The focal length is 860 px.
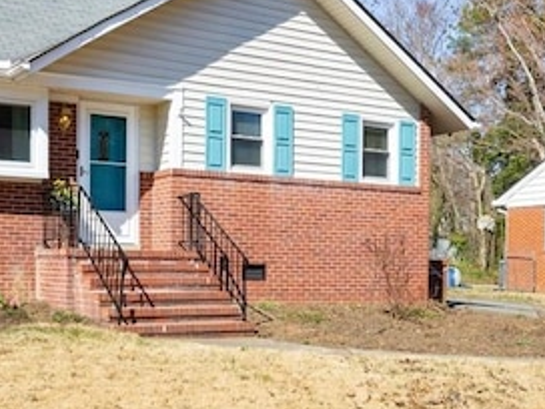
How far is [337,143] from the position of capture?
14848mm

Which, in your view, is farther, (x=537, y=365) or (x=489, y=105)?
(x=489, y=105)

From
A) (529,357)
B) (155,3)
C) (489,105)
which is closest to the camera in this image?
(529,357)

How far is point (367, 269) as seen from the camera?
594 inches

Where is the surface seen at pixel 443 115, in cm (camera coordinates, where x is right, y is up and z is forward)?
(312, 166, 1632)

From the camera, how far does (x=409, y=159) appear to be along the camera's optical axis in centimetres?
1578

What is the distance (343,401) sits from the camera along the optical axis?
726 centimetres

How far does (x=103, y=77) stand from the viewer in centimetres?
1233

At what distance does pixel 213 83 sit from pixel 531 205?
14954 millimetres

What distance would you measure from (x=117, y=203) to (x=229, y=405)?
269 inches

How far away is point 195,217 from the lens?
12.9 meters

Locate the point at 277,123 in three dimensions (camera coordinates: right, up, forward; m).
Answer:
(0.07, 1.32, 14.08)

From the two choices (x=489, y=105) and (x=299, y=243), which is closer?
(x=299, y=243)

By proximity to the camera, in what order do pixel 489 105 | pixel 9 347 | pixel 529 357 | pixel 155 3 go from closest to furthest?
pixel 9 347, pixel 529 357, pixel 155 3, pixel 489 105

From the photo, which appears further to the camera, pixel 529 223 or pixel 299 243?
pixel 529 223

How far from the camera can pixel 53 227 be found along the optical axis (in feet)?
39.3

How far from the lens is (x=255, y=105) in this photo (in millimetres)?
13926

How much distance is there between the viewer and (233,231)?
13.5 metres

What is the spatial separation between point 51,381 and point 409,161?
396 inches

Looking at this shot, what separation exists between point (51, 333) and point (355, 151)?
741 centimetres

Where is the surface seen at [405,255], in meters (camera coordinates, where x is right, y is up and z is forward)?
(2.29, -0.88, 15.46)

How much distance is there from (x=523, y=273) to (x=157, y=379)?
20685 millimetres

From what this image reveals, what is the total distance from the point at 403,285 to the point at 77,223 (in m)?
6.01
